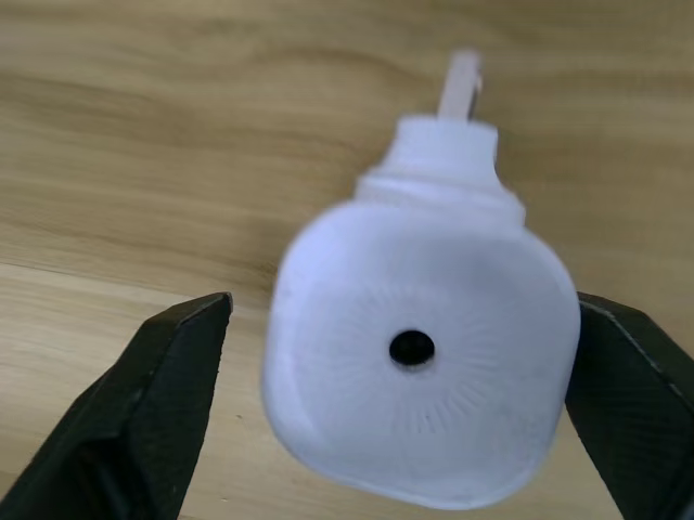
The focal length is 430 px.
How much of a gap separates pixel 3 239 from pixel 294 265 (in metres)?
0.133

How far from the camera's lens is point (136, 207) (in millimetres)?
143

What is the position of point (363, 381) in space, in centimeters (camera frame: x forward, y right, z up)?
(7.9, 0.3, -2.3)

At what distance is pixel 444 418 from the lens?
0.077m

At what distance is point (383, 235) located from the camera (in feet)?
0.249

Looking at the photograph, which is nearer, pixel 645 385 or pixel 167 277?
pixel 645 385

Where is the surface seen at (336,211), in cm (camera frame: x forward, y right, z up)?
(8.0, -0.2, 0.8)

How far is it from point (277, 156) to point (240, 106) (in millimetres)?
20

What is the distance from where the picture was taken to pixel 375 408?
79 mm

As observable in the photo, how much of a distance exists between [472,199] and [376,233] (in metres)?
0.022

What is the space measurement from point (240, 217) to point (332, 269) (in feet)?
0.232

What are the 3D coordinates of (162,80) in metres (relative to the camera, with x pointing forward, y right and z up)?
(0.139, -0.061, 0.058)

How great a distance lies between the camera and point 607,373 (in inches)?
2.99

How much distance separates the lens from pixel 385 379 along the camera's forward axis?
0.078m

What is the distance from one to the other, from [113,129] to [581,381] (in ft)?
0.506

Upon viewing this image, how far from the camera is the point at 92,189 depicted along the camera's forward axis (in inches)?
5.69

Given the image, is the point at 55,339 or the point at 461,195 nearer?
the point at 461,195

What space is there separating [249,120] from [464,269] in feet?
0.304

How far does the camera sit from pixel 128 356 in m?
0.066

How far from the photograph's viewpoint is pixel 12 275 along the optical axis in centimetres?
15.1

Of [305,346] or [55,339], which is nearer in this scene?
[305,346]
